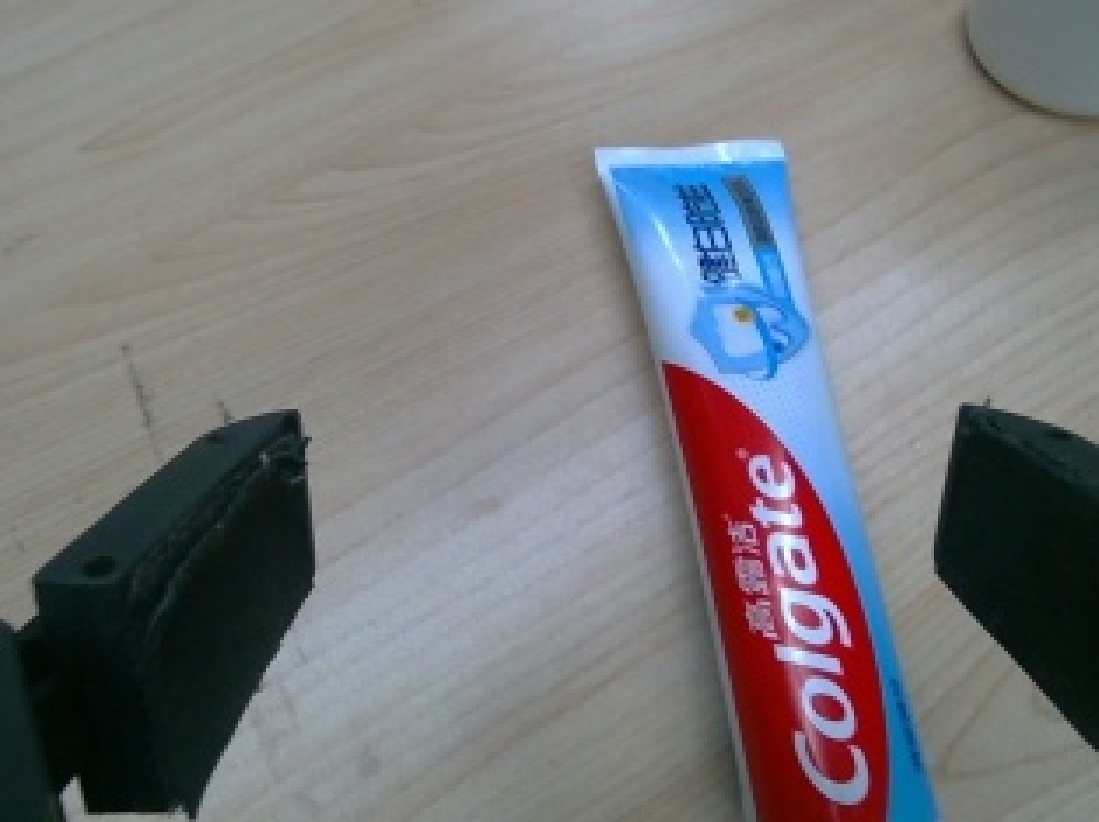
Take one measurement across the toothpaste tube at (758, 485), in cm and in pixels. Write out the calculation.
Real size ≈ 3.7 cm
Edges: (692, 501), (846, 466)
Size in the image = √((846 - 692)² + (501 - 466)²) = 158 px
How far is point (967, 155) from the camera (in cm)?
23.7
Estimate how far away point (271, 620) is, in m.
0.085
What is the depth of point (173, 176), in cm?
25.0
